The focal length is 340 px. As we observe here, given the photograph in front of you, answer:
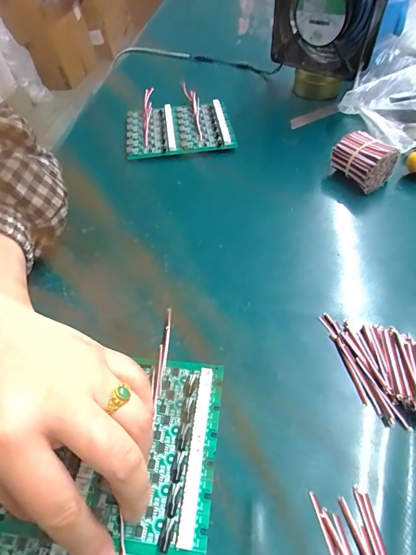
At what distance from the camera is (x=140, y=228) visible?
0.331 m

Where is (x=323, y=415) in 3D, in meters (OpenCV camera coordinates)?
(0.073, 0.087, 0.213)

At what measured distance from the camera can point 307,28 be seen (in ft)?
1.250

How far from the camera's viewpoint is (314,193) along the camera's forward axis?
336mm

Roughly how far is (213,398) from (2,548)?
0.137 m

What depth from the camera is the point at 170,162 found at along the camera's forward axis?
39.1cm

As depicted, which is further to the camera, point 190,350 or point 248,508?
point 190,350

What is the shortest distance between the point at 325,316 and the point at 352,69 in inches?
12.35

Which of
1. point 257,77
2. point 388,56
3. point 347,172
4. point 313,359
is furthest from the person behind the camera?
point 257,77

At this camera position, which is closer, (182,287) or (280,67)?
(182,287)

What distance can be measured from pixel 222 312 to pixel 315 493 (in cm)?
12.9

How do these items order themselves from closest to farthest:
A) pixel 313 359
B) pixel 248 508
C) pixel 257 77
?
pixel 248 508 → pixel 313 359 → pixel 257 77

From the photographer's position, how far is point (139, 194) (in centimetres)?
36.4

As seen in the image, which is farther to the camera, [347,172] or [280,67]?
[280,67]

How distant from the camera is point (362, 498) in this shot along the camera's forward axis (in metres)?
0.184

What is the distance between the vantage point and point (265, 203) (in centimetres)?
34.2

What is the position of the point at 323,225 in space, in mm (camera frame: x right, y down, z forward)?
(106, -48, 308)

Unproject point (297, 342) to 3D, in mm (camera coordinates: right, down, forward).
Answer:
(64, 47, 241)

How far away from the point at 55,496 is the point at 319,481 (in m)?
0.139

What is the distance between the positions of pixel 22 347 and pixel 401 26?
1.690ft

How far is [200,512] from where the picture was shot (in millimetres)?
185

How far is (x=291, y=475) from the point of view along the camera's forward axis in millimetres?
196

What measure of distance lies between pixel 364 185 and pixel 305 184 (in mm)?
56
